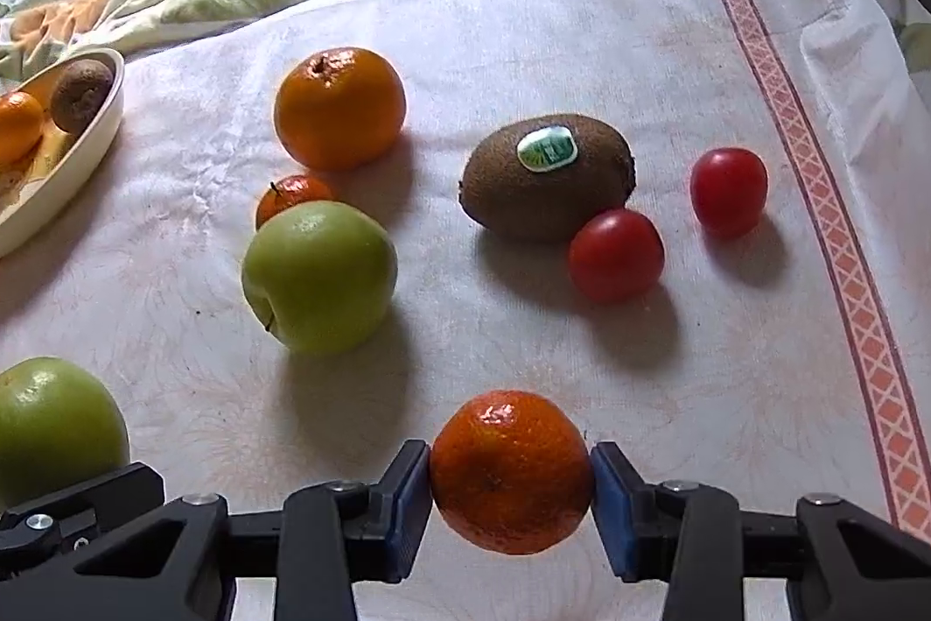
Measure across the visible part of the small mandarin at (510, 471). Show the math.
Real size: about 3.5 cm
Endpoints: (494, 391), (527, 555)
Apparent size = sqrt((527 - 494)^2 + (555 - 391)^2) = 167 px
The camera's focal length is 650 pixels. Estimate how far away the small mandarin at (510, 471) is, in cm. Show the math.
Distance from the camera = focal length * real size / apparent size = 650 * 3.5 / 167 = 13.6 cm
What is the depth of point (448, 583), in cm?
18.3
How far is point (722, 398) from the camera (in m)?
0.20
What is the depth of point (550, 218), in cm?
23.1
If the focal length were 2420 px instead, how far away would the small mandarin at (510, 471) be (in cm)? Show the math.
Distance from the camera = focal length * real size / apparent size = 2420 * 3.5 / 167 = 50.7 cm
